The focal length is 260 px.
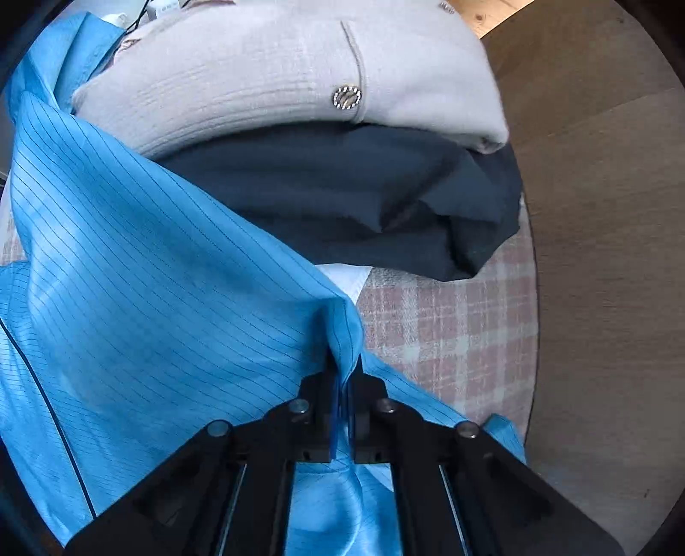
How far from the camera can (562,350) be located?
0.147 meters

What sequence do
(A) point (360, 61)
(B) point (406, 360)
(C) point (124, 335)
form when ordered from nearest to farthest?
1. (A) point (360, 61)
2. (C) point (124, 335)
3. (B) point (406, 360)

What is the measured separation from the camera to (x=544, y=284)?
164 millimetres

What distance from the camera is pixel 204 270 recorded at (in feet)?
0.351

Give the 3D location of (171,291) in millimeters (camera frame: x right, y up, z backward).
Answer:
(-82, -2, -105)

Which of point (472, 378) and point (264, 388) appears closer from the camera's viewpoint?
point (264, 388)

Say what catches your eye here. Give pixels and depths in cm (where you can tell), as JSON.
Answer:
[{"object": "brown board", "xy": [600, 257]}, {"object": "blue garment", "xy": [141, 265], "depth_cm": 9.9}, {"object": "folded dark navy garment", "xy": [364, 201], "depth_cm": 11.2}, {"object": "checked cloth", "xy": [450, 325], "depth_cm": 15.4}]

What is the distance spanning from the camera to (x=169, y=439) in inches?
3.98

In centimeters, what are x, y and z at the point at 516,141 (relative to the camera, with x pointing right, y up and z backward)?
(15.3, 12.9, -16.8)

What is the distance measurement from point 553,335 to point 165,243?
26.1 cm

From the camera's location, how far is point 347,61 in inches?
2.93

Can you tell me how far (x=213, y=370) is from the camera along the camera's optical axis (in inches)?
4.48

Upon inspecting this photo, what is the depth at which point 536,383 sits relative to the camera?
167 millimetres

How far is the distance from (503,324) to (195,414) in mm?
202

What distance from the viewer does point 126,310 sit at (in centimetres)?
9.6

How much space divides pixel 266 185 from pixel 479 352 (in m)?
0.162

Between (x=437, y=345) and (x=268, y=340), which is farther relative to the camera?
(x=437, y=345)

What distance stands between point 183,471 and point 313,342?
0.275 feet
